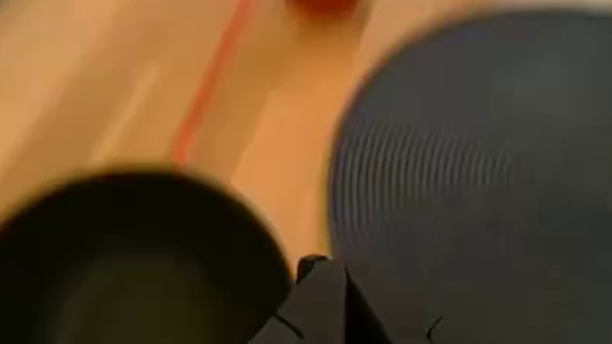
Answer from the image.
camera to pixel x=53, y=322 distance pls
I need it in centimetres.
Roughly 23 centimetres from the viewpoint.
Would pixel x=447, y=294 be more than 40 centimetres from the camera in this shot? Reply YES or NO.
NO.
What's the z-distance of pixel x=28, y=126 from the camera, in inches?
Pixel x=28, y=126 sits about 13 inches away.
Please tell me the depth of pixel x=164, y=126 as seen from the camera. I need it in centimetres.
Estimated at 33 centimetres.
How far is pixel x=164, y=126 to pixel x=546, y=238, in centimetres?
About 26 centimetres.
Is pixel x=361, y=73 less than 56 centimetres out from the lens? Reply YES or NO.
YES.
